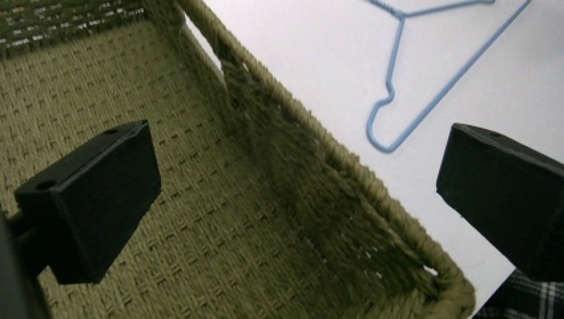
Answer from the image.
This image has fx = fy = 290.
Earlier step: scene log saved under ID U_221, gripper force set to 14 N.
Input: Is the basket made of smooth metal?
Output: No, the basket is made of a woven, cord-like material.
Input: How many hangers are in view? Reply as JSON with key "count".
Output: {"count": 1}
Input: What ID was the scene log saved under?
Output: The scene log was saved under ID U_221.
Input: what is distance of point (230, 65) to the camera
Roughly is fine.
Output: 16 centimetres
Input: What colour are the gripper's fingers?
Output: Black
